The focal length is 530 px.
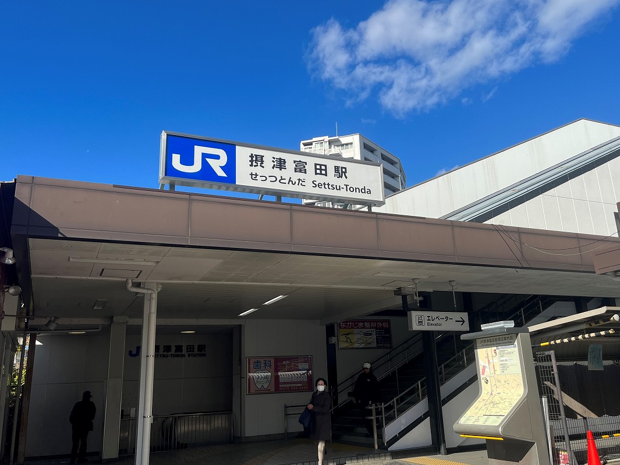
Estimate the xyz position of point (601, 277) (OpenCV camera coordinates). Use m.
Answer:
(7.08, 1.11, 12.72)

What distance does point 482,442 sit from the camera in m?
13.8

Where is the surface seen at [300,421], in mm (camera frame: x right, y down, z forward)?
(-189, 3977, 11353)

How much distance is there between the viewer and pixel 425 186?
21680 millimetres

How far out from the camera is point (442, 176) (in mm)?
21210

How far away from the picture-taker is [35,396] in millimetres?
15273

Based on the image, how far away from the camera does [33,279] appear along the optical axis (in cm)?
993

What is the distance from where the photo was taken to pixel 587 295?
15.5 meters

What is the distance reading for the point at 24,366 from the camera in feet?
50.1

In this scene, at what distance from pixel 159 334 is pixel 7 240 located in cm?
1103

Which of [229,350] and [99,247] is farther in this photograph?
[229,350]

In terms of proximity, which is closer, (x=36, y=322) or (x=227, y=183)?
(x=227, y=183)

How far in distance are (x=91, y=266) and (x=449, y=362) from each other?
1040 cm

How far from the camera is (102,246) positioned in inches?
305

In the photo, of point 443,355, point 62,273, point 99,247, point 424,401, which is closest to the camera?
point 99,247

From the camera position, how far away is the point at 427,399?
13.9 m

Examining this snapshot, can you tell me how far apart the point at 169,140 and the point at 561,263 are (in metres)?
8.36

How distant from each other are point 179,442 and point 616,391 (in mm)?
11557

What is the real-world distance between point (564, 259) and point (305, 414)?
6.44m

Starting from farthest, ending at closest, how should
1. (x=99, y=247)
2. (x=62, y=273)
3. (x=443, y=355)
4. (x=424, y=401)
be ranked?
(x=443, y=355)
(x=424, y=401)
(x=62, y=273)
(x=99, y=247)

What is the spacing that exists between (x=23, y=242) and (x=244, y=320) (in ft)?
33.7

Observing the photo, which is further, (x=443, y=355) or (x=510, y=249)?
(x=443, y=355)

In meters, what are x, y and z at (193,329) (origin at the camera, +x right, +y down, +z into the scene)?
(-3.82, 3.20, 17.78)
